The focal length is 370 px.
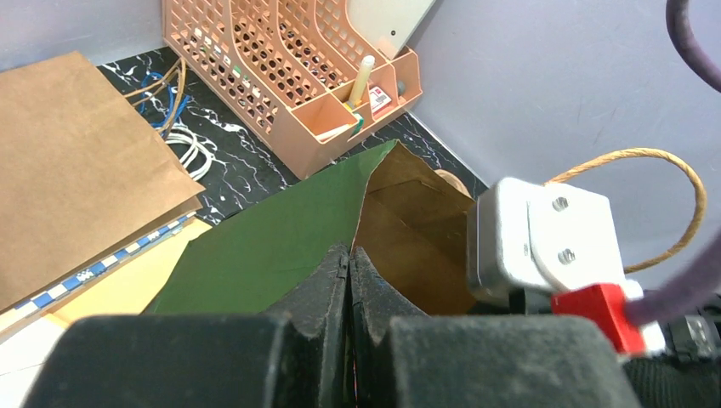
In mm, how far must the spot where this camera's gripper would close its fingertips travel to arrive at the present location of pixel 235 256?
98

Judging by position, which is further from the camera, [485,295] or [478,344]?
[485,295]

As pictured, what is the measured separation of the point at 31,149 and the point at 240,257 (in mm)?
324

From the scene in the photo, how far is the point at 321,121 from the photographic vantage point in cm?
55.8

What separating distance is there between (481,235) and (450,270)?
13.7 centimetres

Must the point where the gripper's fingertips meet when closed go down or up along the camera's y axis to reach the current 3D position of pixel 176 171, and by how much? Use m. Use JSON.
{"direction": "up", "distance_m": 0.057}

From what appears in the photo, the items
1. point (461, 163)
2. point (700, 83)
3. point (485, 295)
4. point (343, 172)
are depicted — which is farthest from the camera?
point (461, 163)

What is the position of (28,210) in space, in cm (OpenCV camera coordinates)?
(-30.9, 0.3, 34.4)

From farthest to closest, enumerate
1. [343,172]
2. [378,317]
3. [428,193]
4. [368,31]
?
[368,31] > [428,193] > [343,172] > [378,317]

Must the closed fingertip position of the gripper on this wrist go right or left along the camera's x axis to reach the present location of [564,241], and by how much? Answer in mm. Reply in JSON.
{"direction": "right", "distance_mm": 70}

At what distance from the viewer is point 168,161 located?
1.321 feet

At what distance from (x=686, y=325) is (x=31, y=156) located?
0.524 meters

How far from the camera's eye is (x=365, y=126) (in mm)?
609

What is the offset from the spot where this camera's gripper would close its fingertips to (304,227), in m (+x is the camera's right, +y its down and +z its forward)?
(-0.021, -0.008, 0.028)

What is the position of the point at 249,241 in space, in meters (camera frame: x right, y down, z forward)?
(-0.061, 0.020, 0.214)

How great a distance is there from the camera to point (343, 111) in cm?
52.8

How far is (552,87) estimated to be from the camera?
1.948ft

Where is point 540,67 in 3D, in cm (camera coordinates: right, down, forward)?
(30.1, -22.6, 58.9)

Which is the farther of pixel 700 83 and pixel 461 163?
pixel 461 163

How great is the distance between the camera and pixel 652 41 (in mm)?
494

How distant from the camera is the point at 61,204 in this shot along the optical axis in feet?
1.162

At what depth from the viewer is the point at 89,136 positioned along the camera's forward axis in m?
0.398

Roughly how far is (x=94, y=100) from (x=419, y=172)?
0.417 meters

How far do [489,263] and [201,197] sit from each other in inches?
16.40

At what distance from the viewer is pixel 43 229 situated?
33.9cm

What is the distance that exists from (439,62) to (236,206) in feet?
1.501

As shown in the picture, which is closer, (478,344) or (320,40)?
(478,344)
